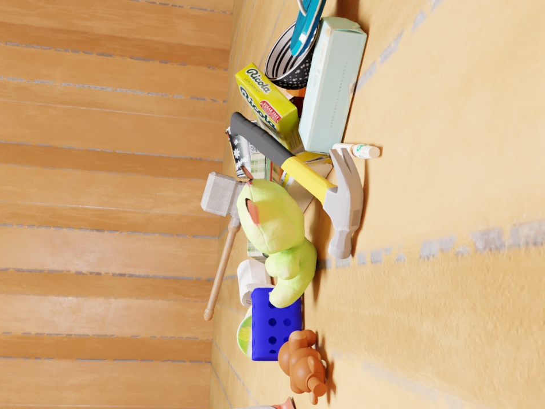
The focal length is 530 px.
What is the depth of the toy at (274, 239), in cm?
80.4
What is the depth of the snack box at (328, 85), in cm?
72.8
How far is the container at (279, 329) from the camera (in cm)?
90.2
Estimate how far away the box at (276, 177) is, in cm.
99.9
